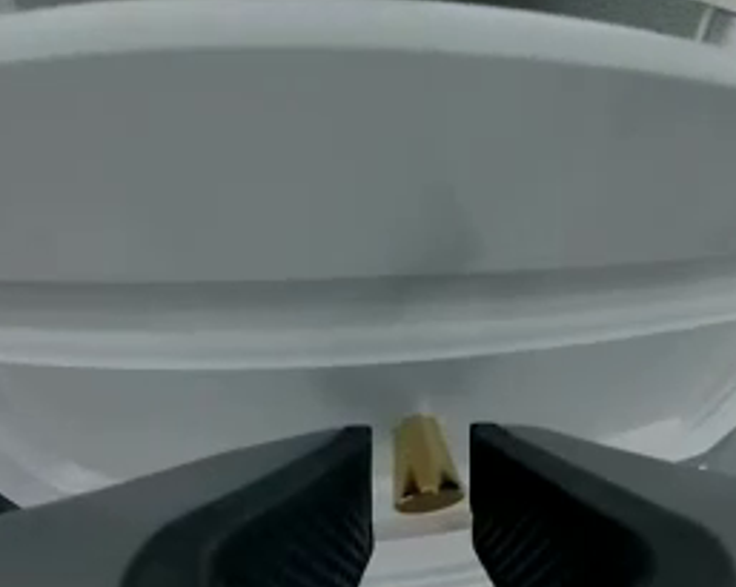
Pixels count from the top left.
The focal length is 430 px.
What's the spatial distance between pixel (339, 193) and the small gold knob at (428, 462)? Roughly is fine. 7 centimetres
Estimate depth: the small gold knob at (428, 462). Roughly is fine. 11 centimetres
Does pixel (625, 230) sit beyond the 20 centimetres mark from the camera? No
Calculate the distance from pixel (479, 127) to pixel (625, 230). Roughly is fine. 4 centimetres
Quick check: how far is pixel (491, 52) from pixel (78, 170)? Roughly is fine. 8 centimetres
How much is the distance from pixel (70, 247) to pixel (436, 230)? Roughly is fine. 8 centimetres
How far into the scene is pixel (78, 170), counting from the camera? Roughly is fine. 7 centimetres
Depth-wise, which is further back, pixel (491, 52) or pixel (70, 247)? Pixel (70, 247)
